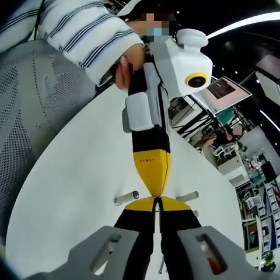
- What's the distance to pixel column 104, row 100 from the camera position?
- 357 millimeters
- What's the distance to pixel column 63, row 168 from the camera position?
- 183 millimeters
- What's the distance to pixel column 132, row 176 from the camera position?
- 266 millimeters
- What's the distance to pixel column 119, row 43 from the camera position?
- 112 millimeters
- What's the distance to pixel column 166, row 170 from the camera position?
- 106 millimeters
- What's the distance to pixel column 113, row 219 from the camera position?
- 183 millimeters
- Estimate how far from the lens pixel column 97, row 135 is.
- 271 millimeters
